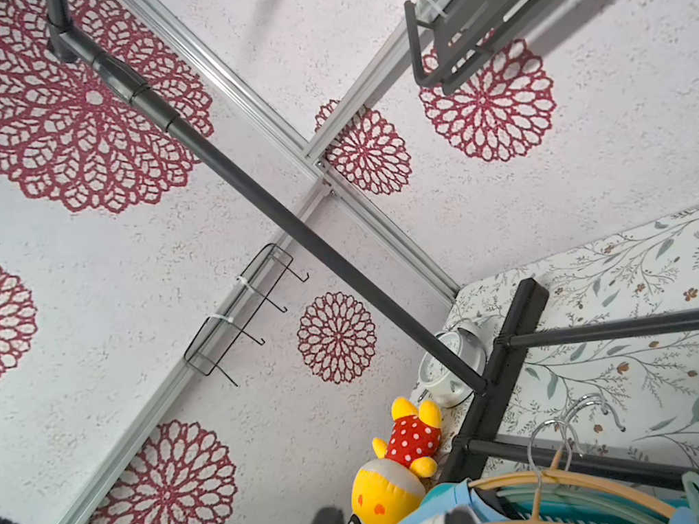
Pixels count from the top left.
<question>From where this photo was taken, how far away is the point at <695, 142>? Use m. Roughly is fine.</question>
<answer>~0.54 metres</answer>
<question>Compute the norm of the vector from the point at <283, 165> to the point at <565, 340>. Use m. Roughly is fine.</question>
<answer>~0.63 metres</answer>
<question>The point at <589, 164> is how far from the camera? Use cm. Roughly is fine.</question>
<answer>~65 centimetres</answer>
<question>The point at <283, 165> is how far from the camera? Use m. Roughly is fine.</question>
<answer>~0.96 metres</answer>
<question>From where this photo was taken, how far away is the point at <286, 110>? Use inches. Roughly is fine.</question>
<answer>~36 inches</answer>
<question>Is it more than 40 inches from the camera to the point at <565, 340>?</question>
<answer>no</answer>
